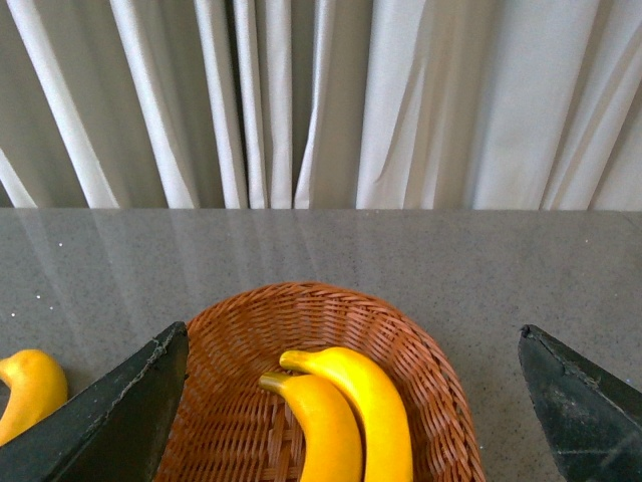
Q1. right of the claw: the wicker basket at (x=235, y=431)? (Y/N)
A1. N

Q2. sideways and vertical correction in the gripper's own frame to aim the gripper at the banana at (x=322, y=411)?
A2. left by 0.7cm, down by 17.5cm

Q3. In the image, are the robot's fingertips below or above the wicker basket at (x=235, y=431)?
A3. above

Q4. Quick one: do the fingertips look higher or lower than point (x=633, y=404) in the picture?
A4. higher

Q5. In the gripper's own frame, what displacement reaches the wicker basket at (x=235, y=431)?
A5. left by 7.6cm, down by 21.3cm, forward by 12.1cm

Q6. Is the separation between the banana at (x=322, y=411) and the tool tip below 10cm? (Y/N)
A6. N

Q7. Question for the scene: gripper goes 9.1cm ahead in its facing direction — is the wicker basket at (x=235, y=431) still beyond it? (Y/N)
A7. Y

